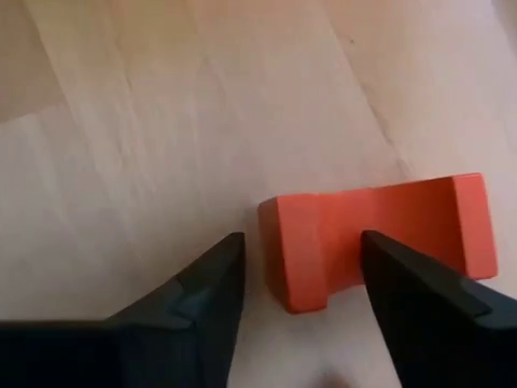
Operator: What translation of the gripper, in its own frame, lands the fingertips on the red-orange arch block at (395, 233)? Give it in inches.
Robot: 1.1 inches to the right; 0.3 inches up; 0.0 inches back
